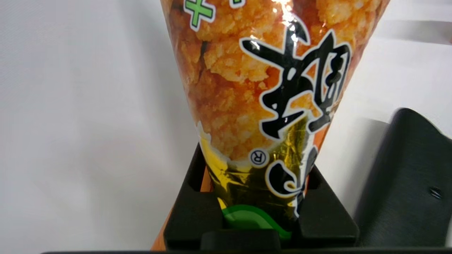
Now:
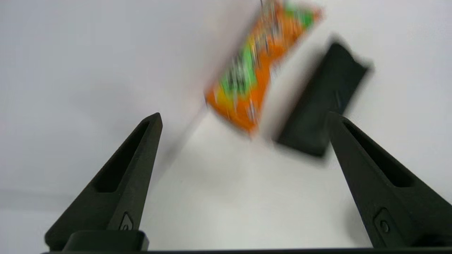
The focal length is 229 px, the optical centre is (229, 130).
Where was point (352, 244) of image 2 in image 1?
out of view
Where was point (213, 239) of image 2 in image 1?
out of view
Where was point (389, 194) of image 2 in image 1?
on the gripper
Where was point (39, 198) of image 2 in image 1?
out of view
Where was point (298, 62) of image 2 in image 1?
[348, 152]
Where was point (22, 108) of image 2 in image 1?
out of view
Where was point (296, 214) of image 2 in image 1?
out of view
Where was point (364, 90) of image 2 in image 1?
out of view
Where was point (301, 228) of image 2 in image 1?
out of view
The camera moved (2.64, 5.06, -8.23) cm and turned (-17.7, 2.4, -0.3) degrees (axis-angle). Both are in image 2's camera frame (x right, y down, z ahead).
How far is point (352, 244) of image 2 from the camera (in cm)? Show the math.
In image 1: out of view, so can't triangulate
Estimated depth ≈ 26.5 cm
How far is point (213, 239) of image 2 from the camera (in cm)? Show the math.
In image 1: out of view, so can't triangulate
Estimated depth ≈ 31.8 cm
